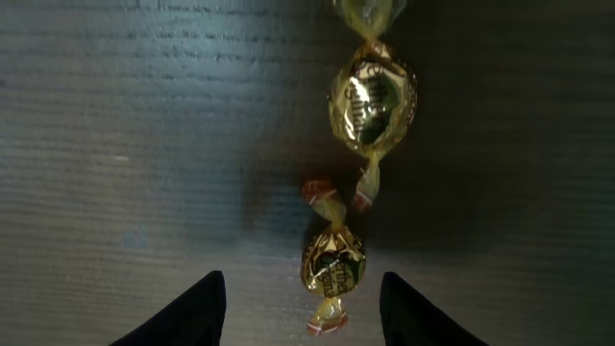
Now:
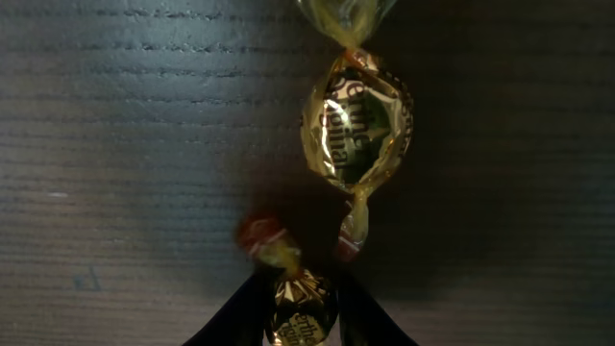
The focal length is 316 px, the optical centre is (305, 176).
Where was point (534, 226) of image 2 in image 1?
[518, 198]
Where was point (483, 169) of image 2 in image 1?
[474, 146]
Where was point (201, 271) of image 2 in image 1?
[233, 231]
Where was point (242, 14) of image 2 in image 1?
[285, 12]
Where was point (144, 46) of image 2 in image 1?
[206, 36]
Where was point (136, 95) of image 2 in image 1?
[195, 75]
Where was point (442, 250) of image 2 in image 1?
[440, 218]
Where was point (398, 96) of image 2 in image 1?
[406, 76]
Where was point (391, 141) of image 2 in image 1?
[400, 111]
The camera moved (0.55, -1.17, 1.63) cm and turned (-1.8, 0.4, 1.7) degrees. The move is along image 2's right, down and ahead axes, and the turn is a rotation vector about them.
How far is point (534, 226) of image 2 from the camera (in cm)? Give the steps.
Match in image 1: (518, 198)
Lens distortion: small
Corrected for the turn = (518, 198) rotated by (1.8, -0.4, -1.7) degrees = (515, 182)
Disparity in y = 182 − 226 = -44 px
Pixels from centre = 182 − 176 = 6 px
Depth = (focal length × move down − pixels from centre × move ahead) / disparity = (316 × (-1.17) − 6 × 1.63) / (-44) = (-369.72 − 9.78) / (-44) = -379.5 / (-44) = 8.6 cm
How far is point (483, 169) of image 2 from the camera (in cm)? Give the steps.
Match in image 1: (474, 146)
Lens distortion: small
Corrected for the turn = (474, 146) rotated by (1.8, -0.4, -1.7) degrees = (471, 131)
Disparity in y = 131 − 169 = -38 px
Pixels from centre = 131 − 176 = -45 px
Depth = (focal length × move down − pixels from centre × move ahead) / disparity = (316 × (-1.17) − (-45) × 1.63) / (-38) = (-369.72 − (-73.35)) / (-38) = -296.37 / (-38) = 7.8 cm
